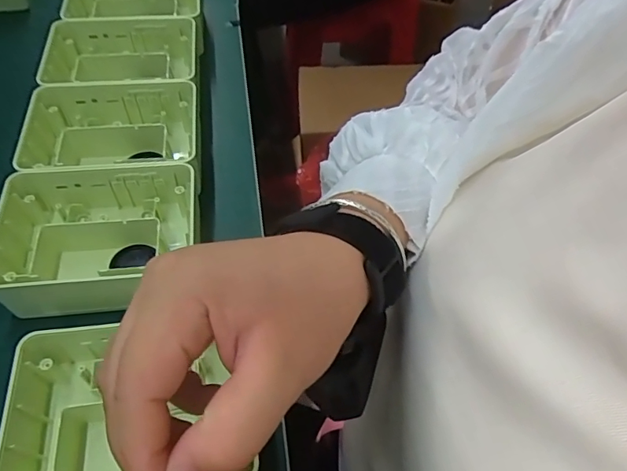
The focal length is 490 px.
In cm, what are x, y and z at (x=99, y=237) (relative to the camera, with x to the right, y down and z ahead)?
(-16.7, 0.2, 37.6)

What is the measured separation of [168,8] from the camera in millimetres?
541

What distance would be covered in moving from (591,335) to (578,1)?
0.17m

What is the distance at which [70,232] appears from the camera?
14.35 inches

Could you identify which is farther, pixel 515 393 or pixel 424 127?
pixel 424 127

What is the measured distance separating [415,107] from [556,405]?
0.20 m

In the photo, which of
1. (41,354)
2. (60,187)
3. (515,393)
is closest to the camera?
(515,393)

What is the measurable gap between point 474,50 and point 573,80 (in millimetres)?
136

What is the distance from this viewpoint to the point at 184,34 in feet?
1.67

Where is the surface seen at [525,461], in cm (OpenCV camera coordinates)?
(7.8, 8.3, 17.9)

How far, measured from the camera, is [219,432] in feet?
0.54

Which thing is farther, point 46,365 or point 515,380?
point 46,365

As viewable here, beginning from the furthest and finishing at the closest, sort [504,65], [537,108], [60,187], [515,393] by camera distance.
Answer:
1. [60,187]
2. [504,65]
3. [537,108]
4. [515,393]

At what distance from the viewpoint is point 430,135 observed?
0.28 metres

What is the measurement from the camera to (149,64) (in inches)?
19.48

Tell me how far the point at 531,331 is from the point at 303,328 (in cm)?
8.8

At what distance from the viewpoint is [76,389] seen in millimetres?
327

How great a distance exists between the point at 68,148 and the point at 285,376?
35.0 cm

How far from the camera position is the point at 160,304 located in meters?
0.17

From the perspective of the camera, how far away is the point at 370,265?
220 millimetres

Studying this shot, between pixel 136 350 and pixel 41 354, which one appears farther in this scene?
pixel 41 354

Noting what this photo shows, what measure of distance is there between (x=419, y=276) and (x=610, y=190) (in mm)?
95

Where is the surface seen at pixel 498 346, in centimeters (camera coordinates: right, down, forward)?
(7.5, 4.5, 19.8)
